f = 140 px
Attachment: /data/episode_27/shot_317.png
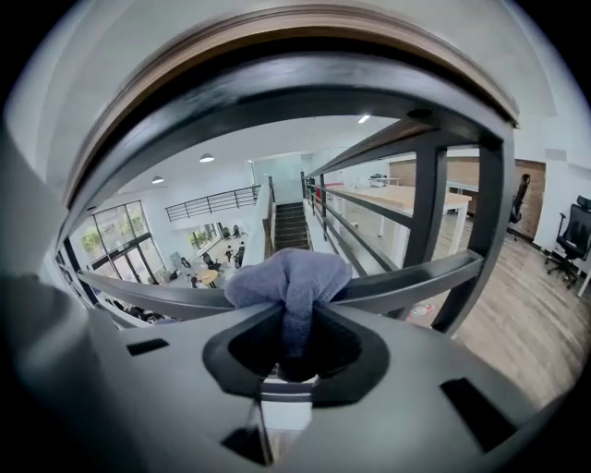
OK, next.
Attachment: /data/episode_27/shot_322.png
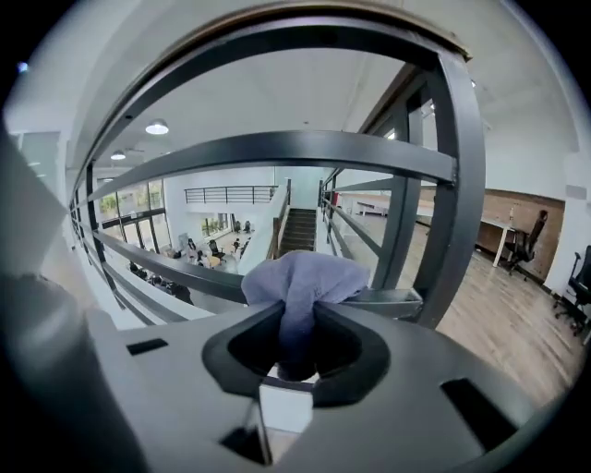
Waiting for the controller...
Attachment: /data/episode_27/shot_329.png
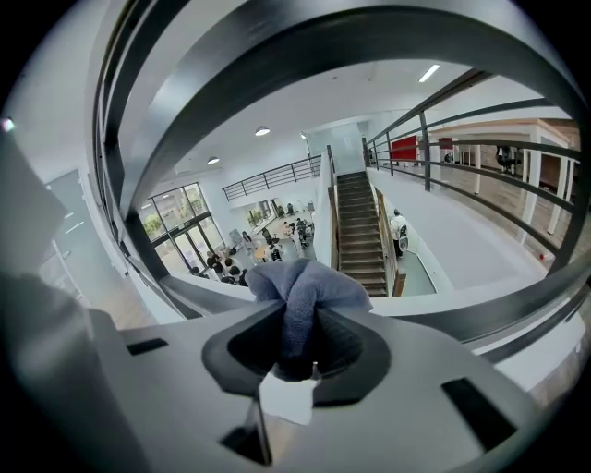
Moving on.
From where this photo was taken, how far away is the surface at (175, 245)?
Estimated at 5.24 metres.
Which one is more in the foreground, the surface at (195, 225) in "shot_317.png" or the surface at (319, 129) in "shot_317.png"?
I'd say the surface at (319, 129) in "shot_317.png".
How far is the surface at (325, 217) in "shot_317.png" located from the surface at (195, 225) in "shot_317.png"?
Around 7.54 metres, point to point.
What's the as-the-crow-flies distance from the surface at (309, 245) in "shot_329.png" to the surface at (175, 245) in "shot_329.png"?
They're about 6.27 metres apart.
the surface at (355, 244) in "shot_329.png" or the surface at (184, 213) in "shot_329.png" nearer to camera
I'd say the surface at (355, 244) in "shot_329.png".
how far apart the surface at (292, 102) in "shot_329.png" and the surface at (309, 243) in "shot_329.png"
The distance is about 6.06 metres.
